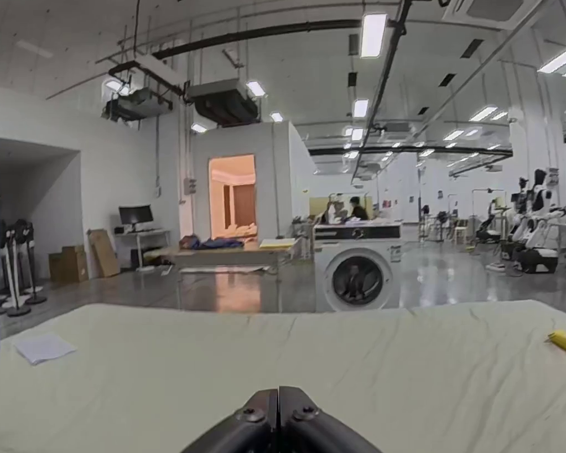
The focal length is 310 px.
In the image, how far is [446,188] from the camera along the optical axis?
7585 millimetres

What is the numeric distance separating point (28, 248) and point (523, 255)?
703.6 cm

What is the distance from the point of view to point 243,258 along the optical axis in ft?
6.557

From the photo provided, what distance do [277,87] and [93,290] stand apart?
284.71 inches

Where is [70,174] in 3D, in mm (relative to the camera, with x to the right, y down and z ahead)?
(-3879, -1037, 4899)

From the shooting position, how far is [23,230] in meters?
3.289

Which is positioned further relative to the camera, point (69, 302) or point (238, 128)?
point (238, 128)

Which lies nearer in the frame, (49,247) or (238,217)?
(49,247)

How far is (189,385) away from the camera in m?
0.618

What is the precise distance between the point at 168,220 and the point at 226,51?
4.581m

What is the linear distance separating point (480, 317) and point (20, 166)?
7.164 m

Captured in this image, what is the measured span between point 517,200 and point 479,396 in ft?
19.689

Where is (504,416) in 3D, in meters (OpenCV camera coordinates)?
(0.404, 0.332, 0.403)

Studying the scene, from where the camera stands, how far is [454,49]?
22.347ft

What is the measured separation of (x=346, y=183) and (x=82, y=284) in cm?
648.7

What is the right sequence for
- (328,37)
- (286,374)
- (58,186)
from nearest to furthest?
(286,374) < (58,186) < (328,37)

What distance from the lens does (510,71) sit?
550.0 cm

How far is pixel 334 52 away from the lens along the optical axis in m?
7.611

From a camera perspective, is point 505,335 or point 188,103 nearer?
point 505,335

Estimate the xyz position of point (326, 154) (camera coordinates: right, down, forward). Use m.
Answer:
(1.153, -1.929, 8.195)

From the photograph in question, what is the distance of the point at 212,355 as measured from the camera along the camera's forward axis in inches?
30.55

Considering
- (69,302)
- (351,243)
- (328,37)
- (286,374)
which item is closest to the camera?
(286,374)

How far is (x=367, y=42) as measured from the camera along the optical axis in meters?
4.056
